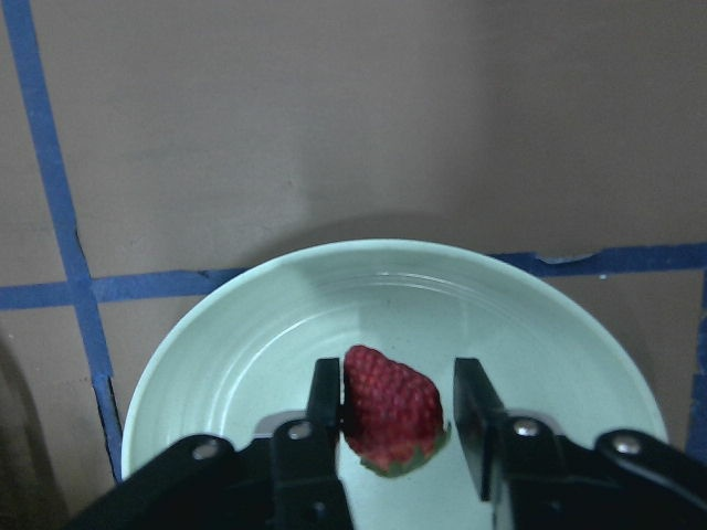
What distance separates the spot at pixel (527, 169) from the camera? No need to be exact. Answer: 0.18 metres
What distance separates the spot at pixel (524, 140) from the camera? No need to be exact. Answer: 0.18 metres
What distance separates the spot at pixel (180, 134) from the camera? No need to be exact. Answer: 0.18 metres
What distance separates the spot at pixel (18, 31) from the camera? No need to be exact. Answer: 0.18 metres
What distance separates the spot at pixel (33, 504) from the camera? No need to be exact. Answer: 0.23 metres
